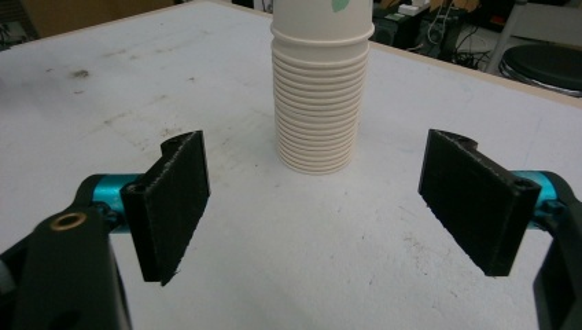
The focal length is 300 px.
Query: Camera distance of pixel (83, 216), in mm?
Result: Its depth is about 70 millimeters.
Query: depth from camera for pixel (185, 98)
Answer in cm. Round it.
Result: 35 centimeters.
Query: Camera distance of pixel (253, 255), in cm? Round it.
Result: Its depth is about 20 centimeters.
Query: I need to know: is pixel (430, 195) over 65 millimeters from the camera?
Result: yes
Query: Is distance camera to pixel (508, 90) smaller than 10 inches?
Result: no
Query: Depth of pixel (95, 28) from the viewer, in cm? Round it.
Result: Roughly 54 centimeters from the viewpoint.
